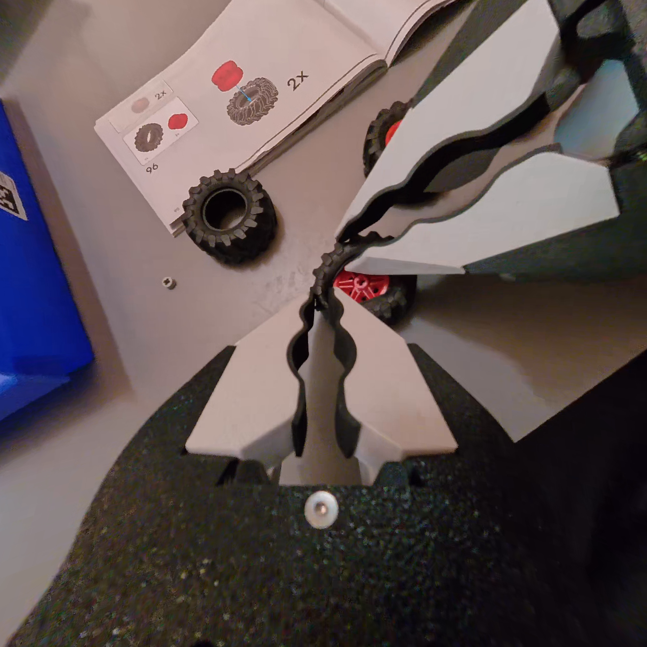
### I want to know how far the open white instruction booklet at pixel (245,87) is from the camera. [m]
0.204 m

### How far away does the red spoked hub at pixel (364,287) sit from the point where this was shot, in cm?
14.7 cm

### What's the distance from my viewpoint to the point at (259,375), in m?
0.084 m

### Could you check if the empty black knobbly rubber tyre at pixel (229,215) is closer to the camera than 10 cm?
no

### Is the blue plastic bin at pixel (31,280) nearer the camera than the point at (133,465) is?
no

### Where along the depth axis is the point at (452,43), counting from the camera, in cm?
9.0 cm

